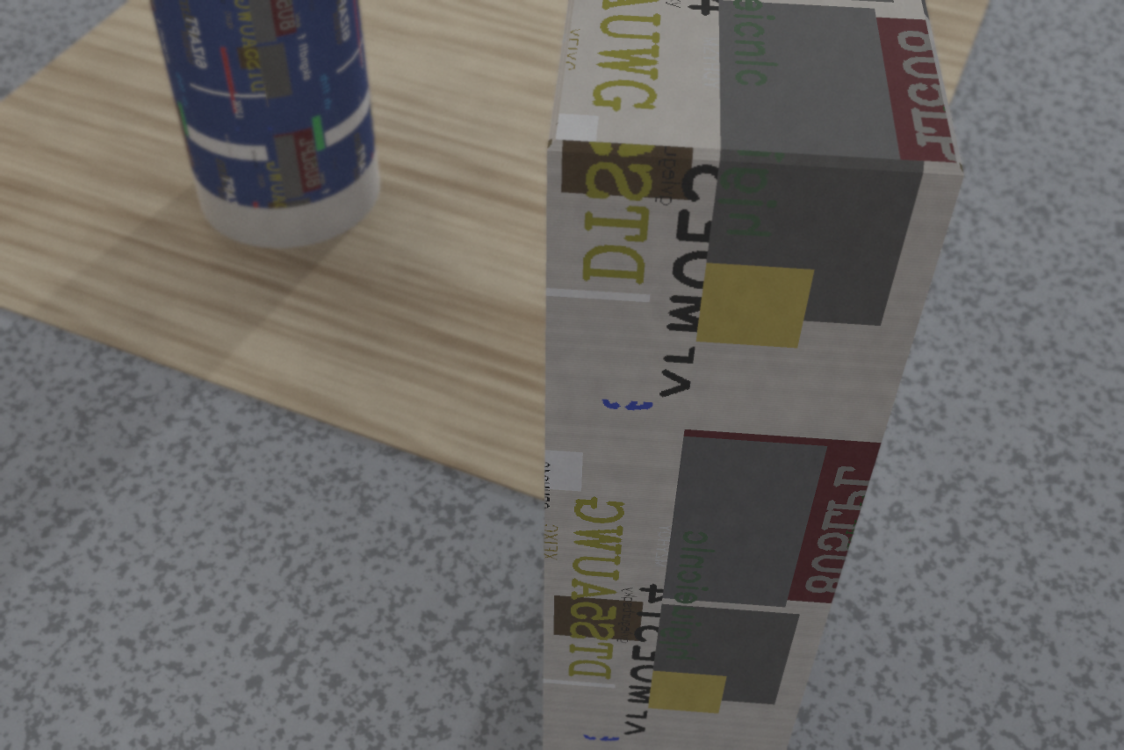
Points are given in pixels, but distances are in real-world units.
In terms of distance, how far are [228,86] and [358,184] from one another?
0.053m

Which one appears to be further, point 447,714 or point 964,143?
point 964,143

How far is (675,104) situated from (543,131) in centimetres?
29.4

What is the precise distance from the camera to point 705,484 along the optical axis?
157 millimetres

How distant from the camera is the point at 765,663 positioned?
187 millimetres

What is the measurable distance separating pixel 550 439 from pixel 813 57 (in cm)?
5.4

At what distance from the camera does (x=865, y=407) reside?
0.145m

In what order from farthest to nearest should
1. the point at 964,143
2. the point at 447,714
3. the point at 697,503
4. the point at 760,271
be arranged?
the point at 964,143
the point at 447,714
the point at 697,503
the point at 760,271

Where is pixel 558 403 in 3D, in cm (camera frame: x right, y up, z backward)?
(0.0, -0.3, -14.9)

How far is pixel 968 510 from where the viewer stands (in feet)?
1.024

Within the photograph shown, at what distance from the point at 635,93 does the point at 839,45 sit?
0.024 metres

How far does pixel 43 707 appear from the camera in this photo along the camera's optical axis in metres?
0.272

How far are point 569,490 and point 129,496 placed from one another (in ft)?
0.610

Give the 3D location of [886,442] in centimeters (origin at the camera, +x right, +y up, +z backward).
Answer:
(8.4, -1.7, -32.7)

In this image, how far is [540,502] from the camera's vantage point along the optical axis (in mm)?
312

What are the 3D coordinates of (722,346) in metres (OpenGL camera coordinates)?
(0.018, 0.003, -0.139)

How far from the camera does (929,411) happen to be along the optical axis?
334mm

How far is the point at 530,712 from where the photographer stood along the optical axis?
0.273 meters

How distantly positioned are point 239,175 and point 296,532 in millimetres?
110

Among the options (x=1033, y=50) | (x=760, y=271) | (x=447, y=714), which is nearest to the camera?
(x=760, y=271)

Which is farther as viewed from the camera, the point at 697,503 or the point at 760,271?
the point at 697,503

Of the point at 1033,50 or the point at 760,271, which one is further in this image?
the point at 1033,50

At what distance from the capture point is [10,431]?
32.5 cm
